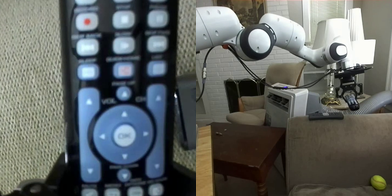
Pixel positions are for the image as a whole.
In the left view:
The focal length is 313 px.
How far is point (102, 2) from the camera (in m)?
0.132
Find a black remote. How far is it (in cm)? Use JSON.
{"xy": [124, 135], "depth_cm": 14.4}
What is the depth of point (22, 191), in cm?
12.2
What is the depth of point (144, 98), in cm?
14.2
